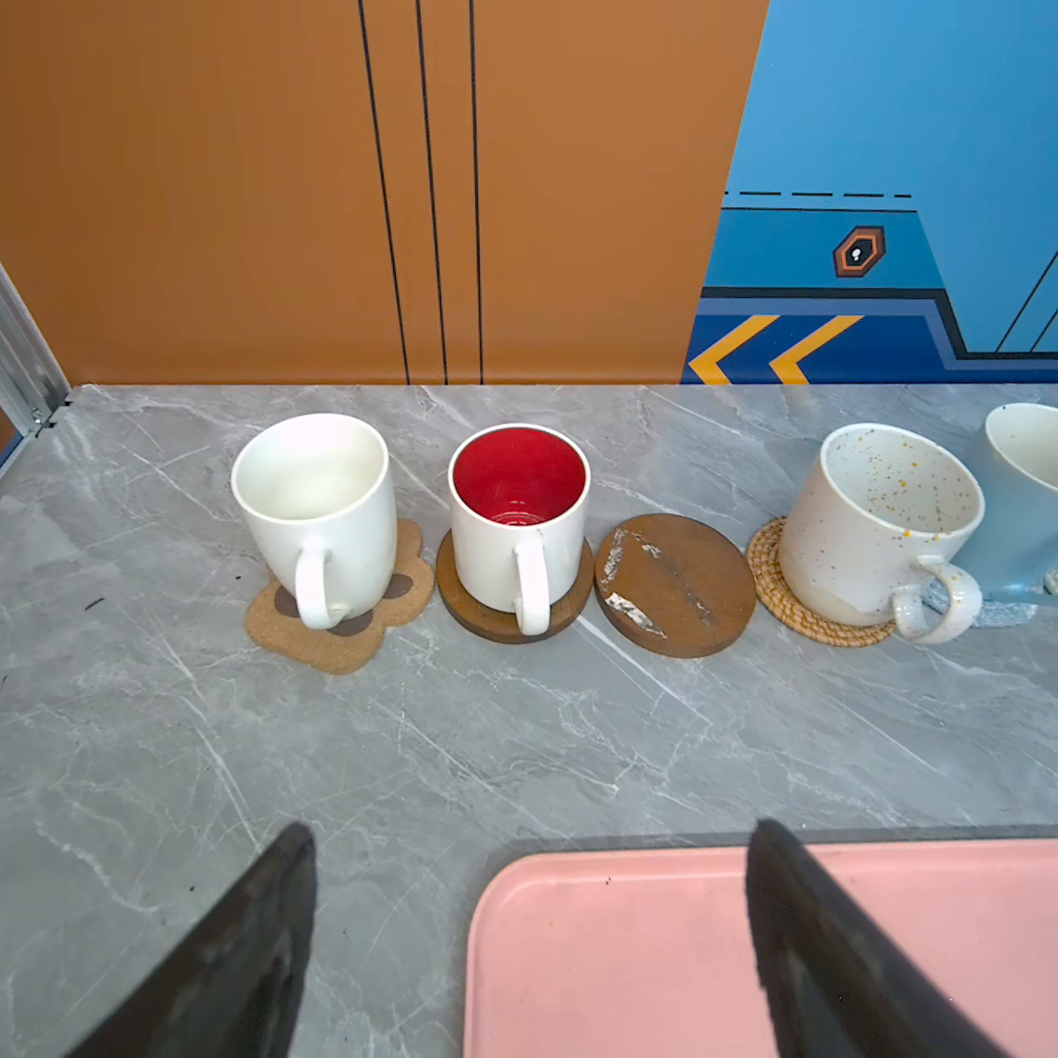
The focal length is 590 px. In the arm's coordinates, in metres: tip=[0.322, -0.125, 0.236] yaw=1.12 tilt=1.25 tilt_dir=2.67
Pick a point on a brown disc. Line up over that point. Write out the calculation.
Brown disc: pixel (674, 585)
Going straight down, the gripper lands at: (494, 1045)
Gap right in the picture ≈ 0.114 m
Gap up in the picture ≈ 0.223 m
Picture right, in the arm's axes = (cos(yaw), sin(yaw)) = (cos(1.12), sin(1.12)) = (0.436, 0.900)
Picture up, in the arm's axes = (-sin(yaw), cos(yaw)) = (-0.900, 0.436)
Move = gap right · picture right + gap up · picture up = 0.114 · (0.436, 0.900) + 0.223 · (-0.900, 0.436) = (-0.151, 0.200) m
New position = tip + move = (0.322, -0.125) + (-0.151, 0.200) = (0.171, 0.075) m
Distance to move = √((-0.151)² + 0.200²) = 0.251 m
Lined up before the move (within 0.02 m)? 0.251 ≥ 0.02, so no
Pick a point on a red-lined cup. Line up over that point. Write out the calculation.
Red-lined cup: pixel (516, 468)
Going straight down, the gripper lands at: (494, 1045)
Gap right in the picture ≈ 0.003 m
Gap up in the picture ≈ 0.262 m
Picture right, in the arm's axes = (cos(yaw), sin(yaw)) = (cos(1.12), sin(1.12)) = (0.436, 0.900)
Picture up, in the arm's axes = (-sin(yaw), cos(yaw)) = (-0.900, 0.436)
Move = gap right · picture right + gap up · picture up = 0.003 · (0.436, 0.900) + 0.262 · (-0.900, 0.436) = (-0.234, 0.117) m
New position = tip + move = (0.322, -0.125) + (-0.234, 0.117) = (0.088, -0.008) m
Distance to move = √((-0.234)² + 0.117²) = 0.262 m
Lined up before the move (within 0.02 m)? 0.262 ≥ 0.02, so no
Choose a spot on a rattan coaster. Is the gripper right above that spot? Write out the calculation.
Rattan coaster: pixel (786, 607)
Going straight down, the gripper lands at: (494, 1045)
Gap right in the picture ≈ 0.190 m
Gap up in the picture ≈ 0.211 m
Picture right, in the arm's axes = (cos(yaw), sin(yaw)) = (cos(1.12), sin(1.12)) = (0.436, 0.900)
Picture up, in the arm's axes = (-sin(yaw), cos(yaw)) = (-0.900, 0.436)
Move = gap right · picture right + gap up · picture up = 0.190 · (0.436, 0.900) + 0.211 · (-0.900, 0.436) = (-0.107, 0.263) m
New position = tip + move = (0.322, -0.125) + (-0.107, 0.263) = (0.215, 0.138) m
Distance to move = √((-0.107)² + 0.263²) = 0.284 m
Lined up (within 0.02 m)? 0.284 ≥ 0.02, so no
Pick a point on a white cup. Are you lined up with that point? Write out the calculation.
White cup: pixel (310, 475)
Going straight down, the gripper lands at: (494, 1045)
Gap right in the picture ≈ -0.121 m
Gap up in the picture ≈ 0.244 m
Picture right, in the arm's axes = (cos(yaw), sin(yaw)) = (cos(1.12), sin(1.12)) = (0.436, 0.900)
Picture up, in the arm's axes = (-sin(yaw), cos(yaw)) = (-0.900, 0.436)
Move = gap right · picture right + gap up · picture up = -0.121 · (0.436, 0.900) + 0.244 · (-0.900, 0.436) = (-0.272, -0.003) m
New position = tip + move = (0.322, -0.125) + (-0.272, -0.003) = (0.050, -0.128) m
Distance to move = √((-0.272)² + (-0.003)²) = 0.272 m
Lined up (within 0.02 m)? 0.272 ≥ 0.02, so no
